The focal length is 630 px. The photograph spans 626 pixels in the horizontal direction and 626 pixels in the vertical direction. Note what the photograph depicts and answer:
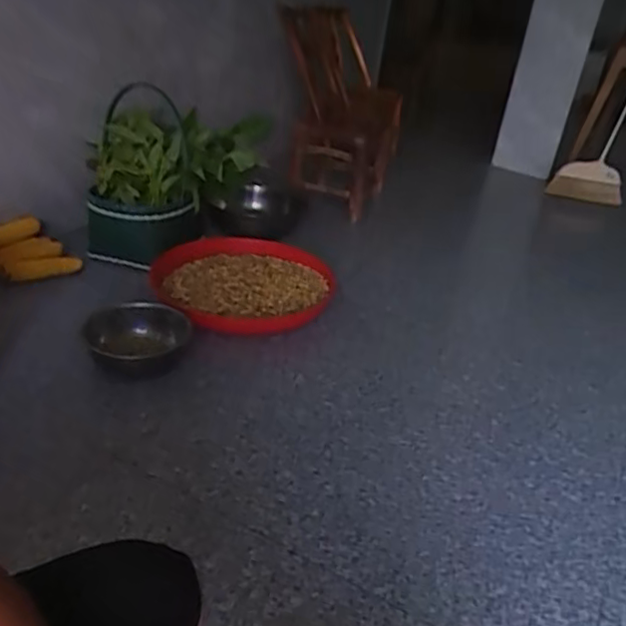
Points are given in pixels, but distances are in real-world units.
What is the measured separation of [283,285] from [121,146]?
1.687 ft

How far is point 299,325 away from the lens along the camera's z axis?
141.9 cm

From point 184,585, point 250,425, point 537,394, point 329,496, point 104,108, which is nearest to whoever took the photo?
point 184,585

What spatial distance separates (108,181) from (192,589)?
122.8 centimetres

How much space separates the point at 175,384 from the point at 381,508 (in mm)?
460

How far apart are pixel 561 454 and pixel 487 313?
457mm

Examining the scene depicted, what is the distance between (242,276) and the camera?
4.989 feet

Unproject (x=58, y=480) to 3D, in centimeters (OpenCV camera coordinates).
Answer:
(-39.8, 26.2, 98.0)

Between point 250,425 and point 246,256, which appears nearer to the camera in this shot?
point 250,425

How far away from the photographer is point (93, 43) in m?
1.377

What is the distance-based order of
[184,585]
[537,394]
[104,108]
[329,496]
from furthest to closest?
[104,108], [537,394], [329,496], [184,585]

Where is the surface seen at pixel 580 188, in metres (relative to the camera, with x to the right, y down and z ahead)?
(0.924, -0.429, 2.165)

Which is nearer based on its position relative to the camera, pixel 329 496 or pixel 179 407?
pixel 329 496

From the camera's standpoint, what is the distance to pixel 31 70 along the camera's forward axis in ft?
4.339

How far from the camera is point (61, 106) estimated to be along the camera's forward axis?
56.52 inches

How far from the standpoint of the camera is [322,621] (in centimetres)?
84.4

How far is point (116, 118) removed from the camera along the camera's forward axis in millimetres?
1489

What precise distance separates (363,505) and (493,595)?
23.3 centimetres

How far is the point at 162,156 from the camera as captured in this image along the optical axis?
145.8 cm

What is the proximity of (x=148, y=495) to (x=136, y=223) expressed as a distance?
70.8cm

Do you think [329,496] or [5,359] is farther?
[5,359]

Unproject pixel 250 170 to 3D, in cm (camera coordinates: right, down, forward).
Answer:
(-14.6, -33.2, 146.6)

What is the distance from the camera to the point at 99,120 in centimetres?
149.6
